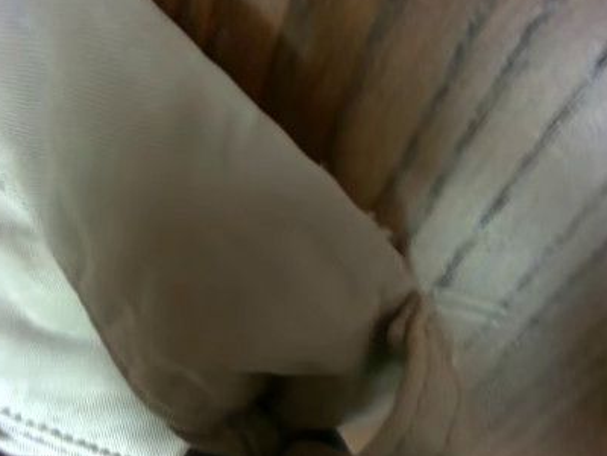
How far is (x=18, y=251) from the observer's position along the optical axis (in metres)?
0.094

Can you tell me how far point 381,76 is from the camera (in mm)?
77

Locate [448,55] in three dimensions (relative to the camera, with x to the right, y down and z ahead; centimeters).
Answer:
(2.1, -2.5, 7.5)

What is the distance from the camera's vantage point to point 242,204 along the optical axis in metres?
0.080

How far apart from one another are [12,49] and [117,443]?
0.298 ft

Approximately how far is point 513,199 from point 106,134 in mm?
68

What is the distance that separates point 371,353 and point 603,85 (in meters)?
0.056

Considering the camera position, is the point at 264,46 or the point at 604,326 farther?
the point at 604,326

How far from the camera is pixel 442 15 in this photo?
7.2 centimetres

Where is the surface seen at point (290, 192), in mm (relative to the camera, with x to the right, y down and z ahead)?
(-2, -6, 80)

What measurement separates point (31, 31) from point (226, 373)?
0.206 ft

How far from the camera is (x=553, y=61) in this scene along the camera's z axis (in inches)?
2.93

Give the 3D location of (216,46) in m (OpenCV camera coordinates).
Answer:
(-0.014, -0.028, 0.076)

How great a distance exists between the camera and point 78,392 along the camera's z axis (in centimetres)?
11.0

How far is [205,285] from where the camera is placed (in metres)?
0.083

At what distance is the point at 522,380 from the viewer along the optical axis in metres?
0.106

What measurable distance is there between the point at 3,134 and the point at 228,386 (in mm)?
57

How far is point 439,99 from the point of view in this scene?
3.08 inches
